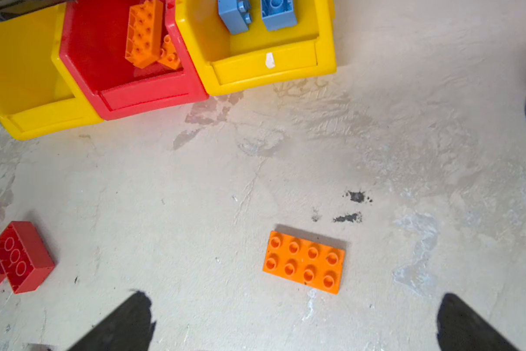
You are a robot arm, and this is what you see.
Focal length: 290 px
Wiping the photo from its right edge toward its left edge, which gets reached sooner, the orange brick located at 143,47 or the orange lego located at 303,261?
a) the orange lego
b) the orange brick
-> a
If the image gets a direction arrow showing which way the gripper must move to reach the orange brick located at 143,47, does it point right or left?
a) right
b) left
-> b
